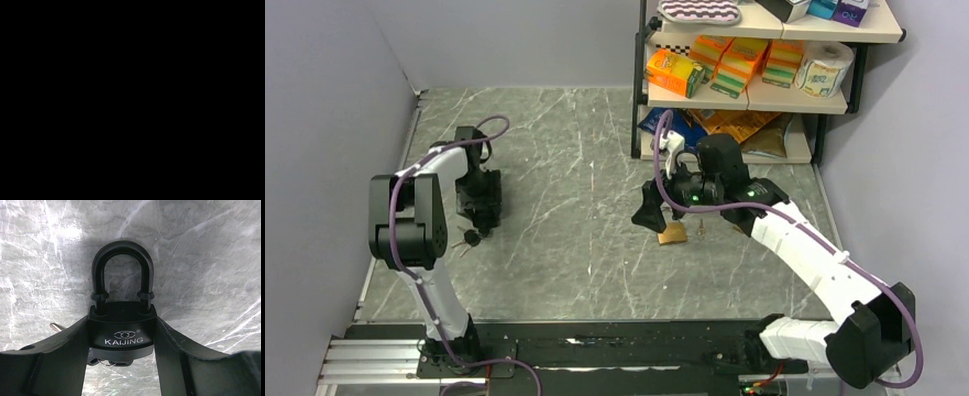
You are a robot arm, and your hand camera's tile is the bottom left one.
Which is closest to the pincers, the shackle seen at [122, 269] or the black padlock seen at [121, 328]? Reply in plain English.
Between the shackle seen at [122, 269] and the black padlock seen at [121, 328], the end effector is closest to the black padlock.
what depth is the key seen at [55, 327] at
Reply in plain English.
The estimated depth of the key seen at [55, 327] from the camera is 160mm.
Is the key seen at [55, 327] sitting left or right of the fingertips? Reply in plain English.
Relative to the gripper, the key seen at [55, 327] is on the left.
